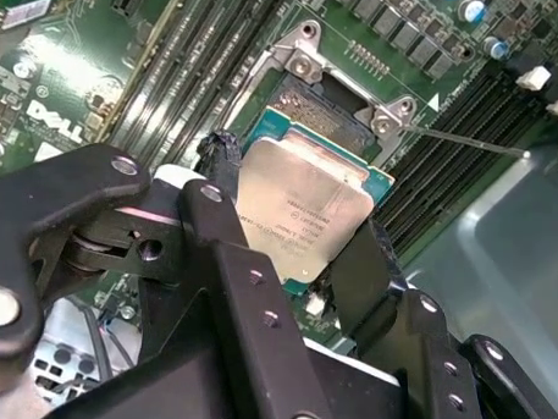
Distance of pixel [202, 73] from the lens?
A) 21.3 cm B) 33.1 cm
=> A) 21.3 cm
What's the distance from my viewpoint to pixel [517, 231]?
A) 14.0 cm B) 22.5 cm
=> B) 22.5 cm
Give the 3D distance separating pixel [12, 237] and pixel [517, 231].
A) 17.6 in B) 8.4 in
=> B) 8.4 in
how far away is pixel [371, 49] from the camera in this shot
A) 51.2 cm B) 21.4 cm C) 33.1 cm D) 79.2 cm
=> B) 21.4 cm
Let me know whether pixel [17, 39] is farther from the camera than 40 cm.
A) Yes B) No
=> B) No
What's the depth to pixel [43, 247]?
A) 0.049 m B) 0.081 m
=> B) 0.081 m
